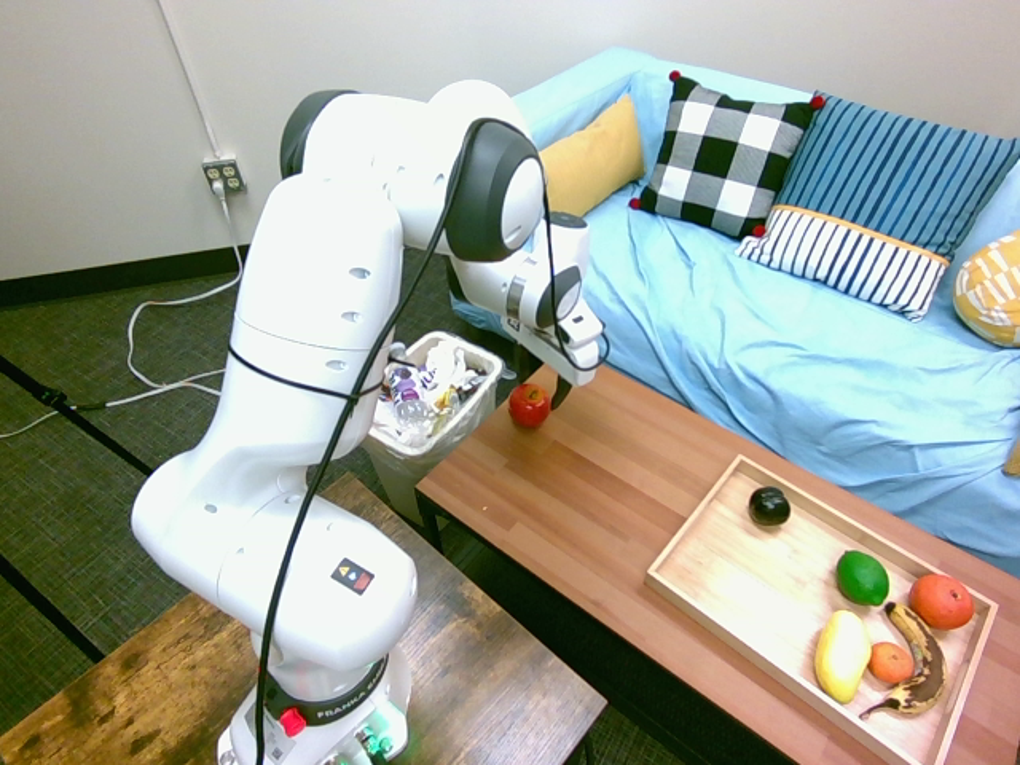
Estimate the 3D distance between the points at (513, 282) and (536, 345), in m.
0.211
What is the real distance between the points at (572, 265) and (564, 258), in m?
0.021
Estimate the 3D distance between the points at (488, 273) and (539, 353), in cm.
22.4
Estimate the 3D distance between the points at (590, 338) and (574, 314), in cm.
4.6
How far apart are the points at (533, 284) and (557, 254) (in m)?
0.061
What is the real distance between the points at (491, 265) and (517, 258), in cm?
3.7
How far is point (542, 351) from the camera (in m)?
1.049
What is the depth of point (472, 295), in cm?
89.7
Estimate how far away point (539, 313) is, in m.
0.861
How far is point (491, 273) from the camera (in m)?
0.873
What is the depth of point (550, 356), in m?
1.036
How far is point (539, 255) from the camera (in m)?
0.875
